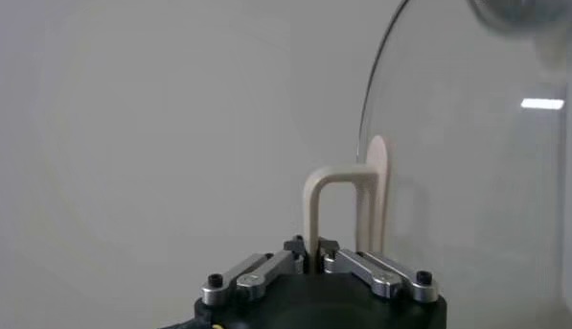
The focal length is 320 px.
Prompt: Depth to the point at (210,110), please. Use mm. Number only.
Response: 582

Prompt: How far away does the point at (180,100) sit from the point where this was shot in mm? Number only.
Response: 588

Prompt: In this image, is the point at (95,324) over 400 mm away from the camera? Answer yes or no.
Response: Yes.

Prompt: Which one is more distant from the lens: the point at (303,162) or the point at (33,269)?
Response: point at (33,269)

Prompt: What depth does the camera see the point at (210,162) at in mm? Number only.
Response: 598

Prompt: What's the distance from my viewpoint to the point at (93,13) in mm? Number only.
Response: 587

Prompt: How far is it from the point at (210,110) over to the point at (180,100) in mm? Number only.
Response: 60

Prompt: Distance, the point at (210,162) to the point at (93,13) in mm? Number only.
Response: 345

